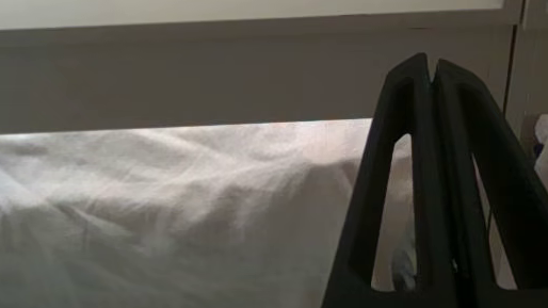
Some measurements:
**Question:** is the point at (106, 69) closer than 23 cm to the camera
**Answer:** No

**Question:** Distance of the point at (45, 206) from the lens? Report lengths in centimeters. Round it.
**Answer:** That's 84 cm.

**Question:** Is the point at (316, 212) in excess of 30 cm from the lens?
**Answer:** Yes

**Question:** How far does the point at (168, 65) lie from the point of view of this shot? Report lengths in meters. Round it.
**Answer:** Somewhere near 0.53 m.

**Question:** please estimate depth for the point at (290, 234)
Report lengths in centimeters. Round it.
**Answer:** Maybe 80 cm.

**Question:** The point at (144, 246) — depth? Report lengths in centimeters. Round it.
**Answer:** About 83 cm from the camera.

